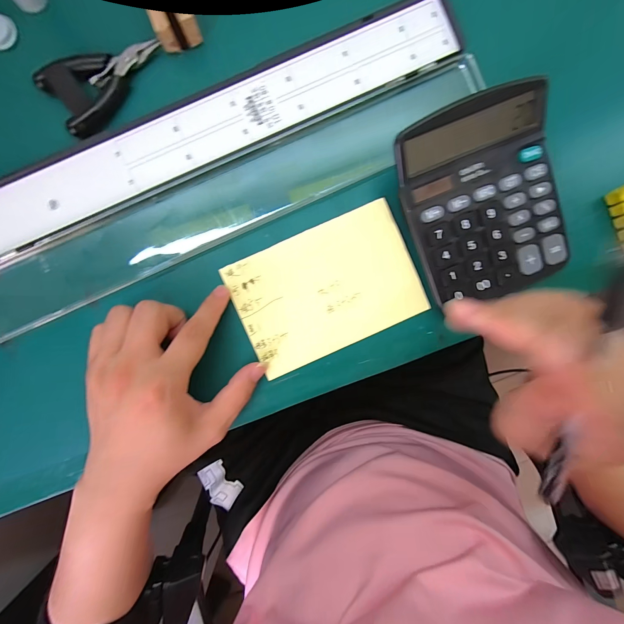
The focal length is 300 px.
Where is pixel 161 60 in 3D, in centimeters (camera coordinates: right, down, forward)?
(-12.1, -20.2, 24.1)

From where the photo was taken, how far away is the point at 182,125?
241 millimetres

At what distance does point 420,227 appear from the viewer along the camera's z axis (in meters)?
0.231

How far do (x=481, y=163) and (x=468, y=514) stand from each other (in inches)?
11.62

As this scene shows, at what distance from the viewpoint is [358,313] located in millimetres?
255

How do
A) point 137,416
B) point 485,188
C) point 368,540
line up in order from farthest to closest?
point 368,540
point 485,188
point 137,416

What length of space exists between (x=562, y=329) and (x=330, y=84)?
0.242 m

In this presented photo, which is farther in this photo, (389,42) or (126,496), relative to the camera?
(389,42)

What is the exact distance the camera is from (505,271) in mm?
240

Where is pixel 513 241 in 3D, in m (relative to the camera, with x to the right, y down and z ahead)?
(0.159, -0.056, 0.237)

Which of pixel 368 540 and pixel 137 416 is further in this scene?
pixel 368 540

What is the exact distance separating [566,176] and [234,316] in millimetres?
760

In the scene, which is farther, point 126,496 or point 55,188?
point 55,188

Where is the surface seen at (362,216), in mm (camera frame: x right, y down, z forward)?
(42, -80, 253)

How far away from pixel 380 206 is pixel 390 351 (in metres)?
0.123

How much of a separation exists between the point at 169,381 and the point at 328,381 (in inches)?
4.81

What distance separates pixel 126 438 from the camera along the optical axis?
0.205 m

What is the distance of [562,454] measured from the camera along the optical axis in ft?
0.515

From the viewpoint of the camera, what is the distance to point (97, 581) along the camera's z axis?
21.6cm

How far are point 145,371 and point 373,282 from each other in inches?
7.29

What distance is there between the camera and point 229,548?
1.335 feet

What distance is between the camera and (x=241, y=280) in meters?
0.250

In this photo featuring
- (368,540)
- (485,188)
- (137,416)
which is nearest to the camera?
(137,416)
